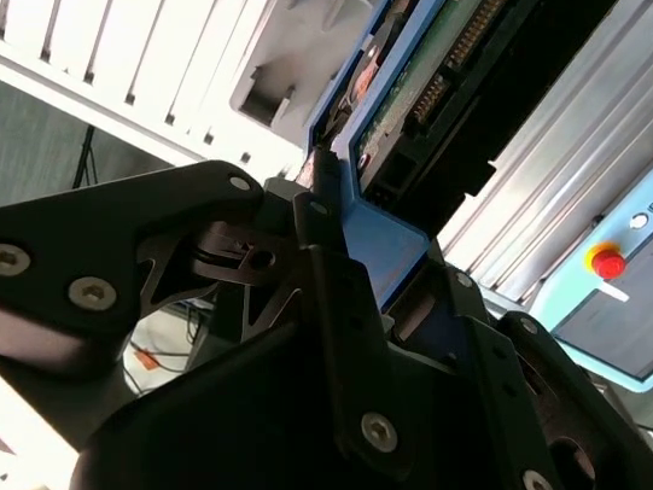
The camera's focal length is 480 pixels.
Q: What distance separates the point at (x=145, y=11) from the camera?
a: 40.7 cm b: 74.9 cm
A: a: 40.7 cm
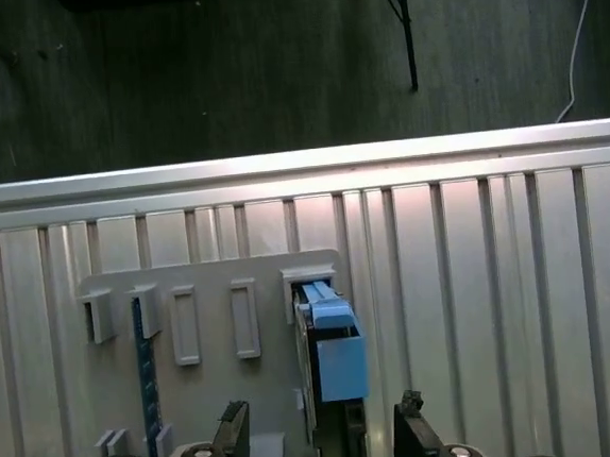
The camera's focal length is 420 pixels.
Q: What distance separates the point at (x=285, y=206) from the camera?
a: 34.2 cm b: 8.2 cm c: 16.7 cm d: 70.0 cm
A: a: 34.2 cm
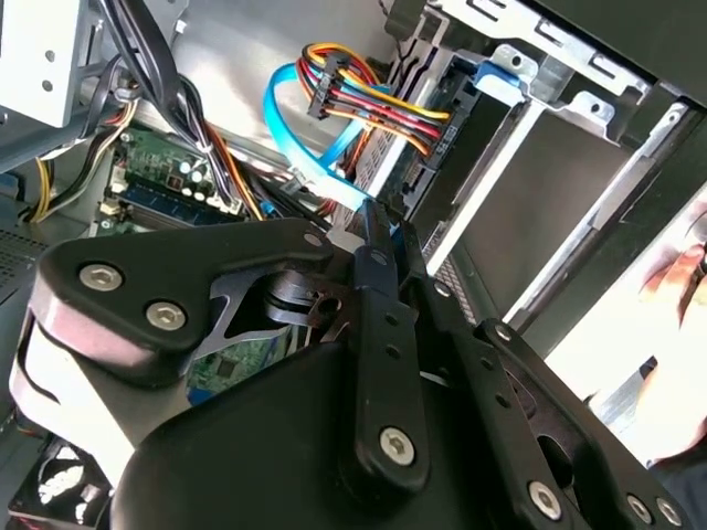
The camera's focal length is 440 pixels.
Q: What distance separates the point at (x=610, y=339) from the camera?
a: 66.9 cm b: 42.4 cm
A: b: 42.4 cm
